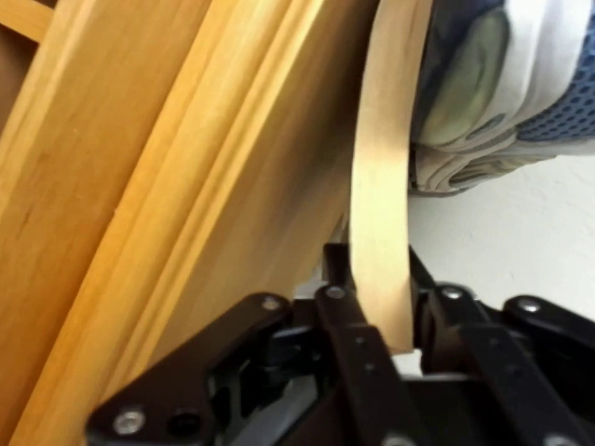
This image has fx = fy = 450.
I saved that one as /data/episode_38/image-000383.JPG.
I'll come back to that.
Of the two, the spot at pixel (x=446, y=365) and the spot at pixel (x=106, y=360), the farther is the spot at pixel (x=106, y=360).
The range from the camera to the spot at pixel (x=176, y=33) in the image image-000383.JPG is 0.164 m.
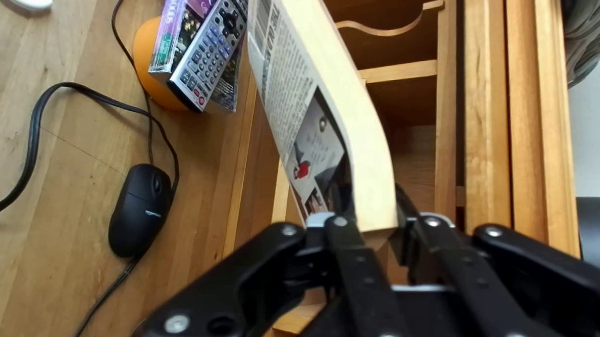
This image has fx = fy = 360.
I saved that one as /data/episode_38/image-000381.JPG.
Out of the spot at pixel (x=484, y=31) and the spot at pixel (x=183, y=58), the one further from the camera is the spot at pixel (x=183, y=58).
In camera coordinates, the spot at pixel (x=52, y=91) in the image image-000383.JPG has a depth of 0.142 m.
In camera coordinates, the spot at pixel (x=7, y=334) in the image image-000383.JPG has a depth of 0.163 m.
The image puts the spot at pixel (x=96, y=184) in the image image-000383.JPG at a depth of 0.165 m.
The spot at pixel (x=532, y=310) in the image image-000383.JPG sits 0.119 m from the camera.
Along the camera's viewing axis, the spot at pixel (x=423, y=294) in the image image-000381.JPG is 0.095 m out.
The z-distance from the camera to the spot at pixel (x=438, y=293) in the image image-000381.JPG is 0.094 m.
